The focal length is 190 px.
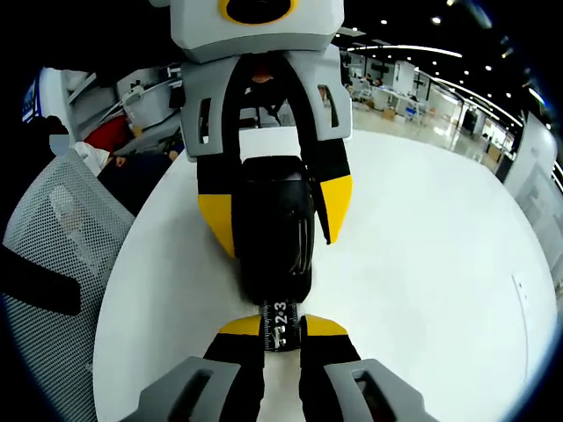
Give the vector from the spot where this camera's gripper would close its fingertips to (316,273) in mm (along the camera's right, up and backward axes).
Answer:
(23, 20, -27)

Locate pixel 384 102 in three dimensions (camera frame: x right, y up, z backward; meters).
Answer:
(2.357, 2.844, -3.187)

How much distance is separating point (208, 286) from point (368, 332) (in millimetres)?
137

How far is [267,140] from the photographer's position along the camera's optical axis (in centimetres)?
35.7

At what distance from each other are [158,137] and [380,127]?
327.5 cm

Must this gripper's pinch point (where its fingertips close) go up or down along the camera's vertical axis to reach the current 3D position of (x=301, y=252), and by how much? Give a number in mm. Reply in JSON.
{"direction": "up", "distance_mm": 45}

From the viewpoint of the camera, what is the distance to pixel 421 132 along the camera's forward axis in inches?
110.65

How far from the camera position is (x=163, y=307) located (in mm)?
128

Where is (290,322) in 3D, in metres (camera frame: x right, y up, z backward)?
(0.005, -0.065, -0.111)

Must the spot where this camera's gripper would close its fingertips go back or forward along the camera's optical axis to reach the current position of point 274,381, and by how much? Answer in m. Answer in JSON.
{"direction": "back", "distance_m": 0.031}

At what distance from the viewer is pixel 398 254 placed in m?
0.161

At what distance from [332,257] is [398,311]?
0.260 feet

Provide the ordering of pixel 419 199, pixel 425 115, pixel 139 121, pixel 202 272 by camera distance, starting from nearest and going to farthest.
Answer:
pixel 202 272
pixel 419 199
pixel 139 121
pixel 425 115

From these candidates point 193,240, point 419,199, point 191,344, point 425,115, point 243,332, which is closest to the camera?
point 243,332

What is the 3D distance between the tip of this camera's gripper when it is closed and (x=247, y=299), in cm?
3.6

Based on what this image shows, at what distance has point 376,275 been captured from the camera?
148 millimetres

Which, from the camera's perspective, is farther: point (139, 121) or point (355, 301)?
point (139, 121)

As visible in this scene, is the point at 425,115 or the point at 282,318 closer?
the point at 282,318

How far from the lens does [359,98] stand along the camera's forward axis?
344.8 cm

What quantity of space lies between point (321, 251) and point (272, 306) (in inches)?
2.80

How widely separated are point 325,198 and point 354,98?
4835 millimetres

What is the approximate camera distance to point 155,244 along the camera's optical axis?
176 mm

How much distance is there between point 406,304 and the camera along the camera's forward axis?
0.414 ft

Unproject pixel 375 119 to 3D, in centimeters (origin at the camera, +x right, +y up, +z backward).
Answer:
(180.2, 207.5, -293.0)

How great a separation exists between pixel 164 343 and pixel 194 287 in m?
0.059

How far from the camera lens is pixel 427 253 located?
159mm

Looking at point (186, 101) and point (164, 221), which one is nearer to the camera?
point (186, 101)
